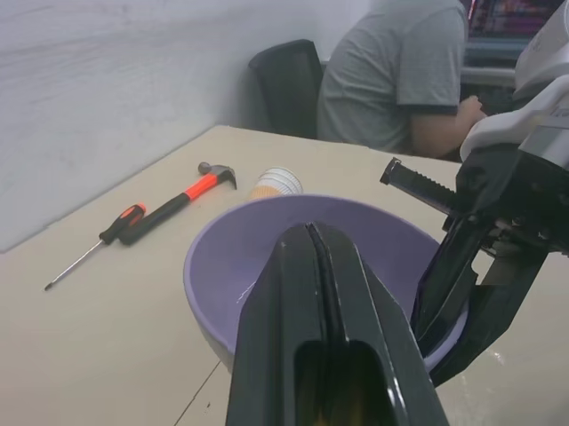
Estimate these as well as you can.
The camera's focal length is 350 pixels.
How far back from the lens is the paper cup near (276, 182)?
504 mm.
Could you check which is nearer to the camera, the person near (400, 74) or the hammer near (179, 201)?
The hammer, by the look of it.
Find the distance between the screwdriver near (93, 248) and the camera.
The screwdriver near (93, 248) sits about 495 mm away.
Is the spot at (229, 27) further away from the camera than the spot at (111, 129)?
yes
